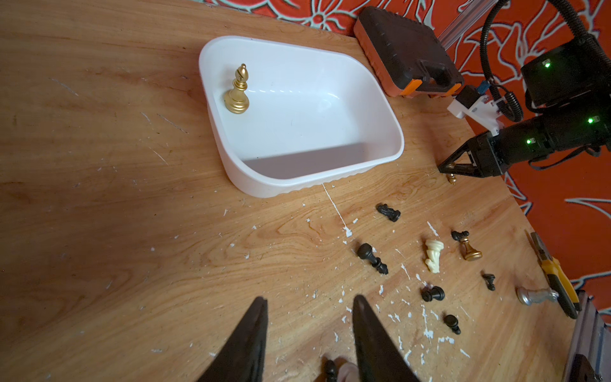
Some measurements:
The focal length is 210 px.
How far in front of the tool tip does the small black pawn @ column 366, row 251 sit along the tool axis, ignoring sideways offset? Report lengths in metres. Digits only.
0.135
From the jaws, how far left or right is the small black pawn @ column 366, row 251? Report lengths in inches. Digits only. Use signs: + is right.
+2.7
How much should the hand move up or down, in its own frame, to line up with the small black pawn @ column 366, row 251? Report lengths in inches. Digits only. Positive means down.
+3.8
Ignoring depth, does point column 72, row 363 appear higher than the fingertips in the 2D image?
no
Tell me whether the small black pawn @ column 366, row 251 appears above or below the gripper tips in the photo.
above
